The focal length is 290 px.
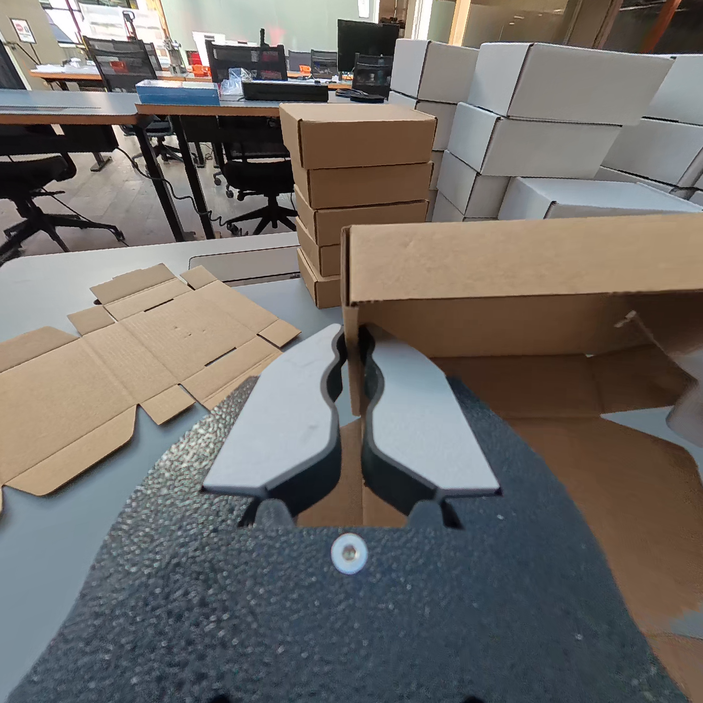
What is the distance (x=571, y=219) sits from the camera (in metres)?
0.106

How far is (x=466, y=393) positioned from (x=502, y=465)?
24 mm

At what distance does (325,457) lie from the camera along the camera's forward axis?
69 mm

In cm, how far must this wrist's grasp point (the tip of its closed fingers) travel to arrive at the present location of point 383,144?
27.7

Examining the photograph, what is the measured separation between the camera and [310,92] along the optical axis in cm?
144.1

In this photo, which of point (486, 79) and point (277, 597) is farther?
point (486, 79)

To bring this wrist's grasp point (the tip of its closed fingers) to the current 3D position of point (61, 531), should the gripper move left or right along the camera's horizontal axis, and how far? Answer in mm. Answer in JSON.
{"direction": "left", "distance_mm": 210}

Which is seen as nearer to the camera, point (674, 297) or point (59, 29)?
point (674, 297)

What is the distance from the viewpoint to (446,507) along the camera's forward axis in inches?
2.37

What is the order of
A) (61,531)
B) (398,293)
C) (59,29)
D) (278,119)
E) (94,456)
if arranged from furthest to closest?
(59,29), (278,119), (94,456), (61,531), (398,293)

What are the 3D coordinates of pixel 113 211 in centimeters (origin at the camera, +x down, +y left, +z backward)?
(-114.0, 193.6, -240.1)

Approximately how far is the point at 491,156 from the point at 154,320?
45.4 cm

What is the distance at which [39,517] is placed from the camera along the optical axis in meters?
0.219

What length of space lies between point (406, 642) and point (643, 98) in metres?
0.499

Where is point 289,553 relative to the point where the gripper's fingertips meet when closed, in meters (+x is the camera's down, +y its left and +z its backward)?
(0.044, 0.010, 0.094)

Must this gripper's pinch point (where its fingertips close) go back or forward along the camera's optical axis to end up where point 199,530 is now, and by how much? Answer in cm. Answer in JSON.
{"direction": "back", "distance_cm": 8.7}

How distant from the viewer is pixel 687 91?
31.6 cm

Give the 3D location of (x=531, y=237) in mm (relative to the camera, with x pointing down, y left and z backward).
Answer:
(-40, -63, -103)

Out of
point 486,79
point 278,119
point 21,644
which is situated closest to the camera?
point 21,644

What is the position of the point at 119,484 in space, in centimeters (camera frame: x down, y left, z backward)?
(10.8, 18.8, -23.9)

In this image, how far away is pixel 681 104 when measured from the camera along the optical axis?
0.321m

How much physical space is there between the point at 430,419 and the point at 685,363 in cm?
11.5

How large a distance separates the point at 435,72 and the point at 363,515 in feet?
1.651

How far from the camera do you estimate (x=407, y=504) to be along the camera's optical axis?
0.069m

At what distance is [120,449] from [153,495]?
26.1 cm

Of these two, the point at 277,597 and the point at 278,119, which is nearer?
the point at 277,597

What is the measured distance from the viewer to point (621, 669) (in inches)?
1.51
